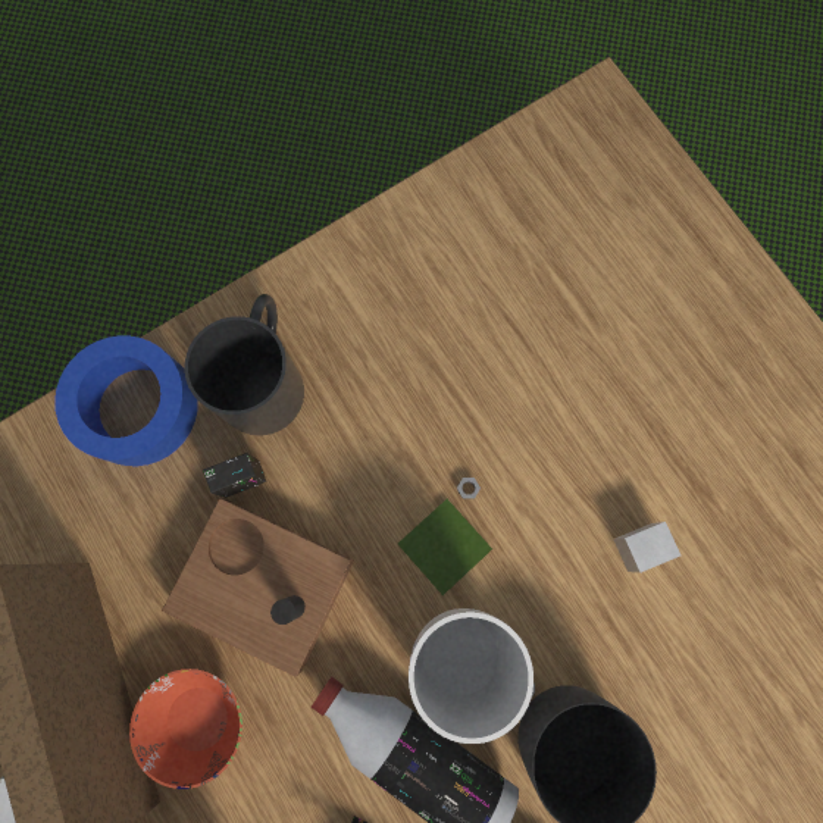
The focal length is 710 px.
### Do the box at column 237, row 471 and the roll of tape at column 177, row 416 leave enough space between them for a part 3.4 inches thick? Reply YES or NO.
NO

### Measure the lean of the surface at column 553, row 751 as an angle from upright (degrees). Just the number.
90

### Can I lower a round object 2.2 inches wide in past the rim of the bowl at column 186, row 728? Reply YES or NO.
YES

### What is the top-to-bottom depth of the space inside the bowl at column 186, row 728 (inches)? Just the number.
1.3

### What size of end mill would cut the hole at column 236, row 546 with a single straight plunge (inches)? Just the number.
1.9

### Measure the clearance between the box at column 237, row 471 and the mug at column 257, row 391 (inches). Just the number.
1.0

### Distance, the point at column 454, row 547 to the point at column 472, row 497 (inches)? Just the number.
1.9

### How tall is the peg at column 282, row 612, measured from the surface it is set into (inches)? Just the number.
2.2

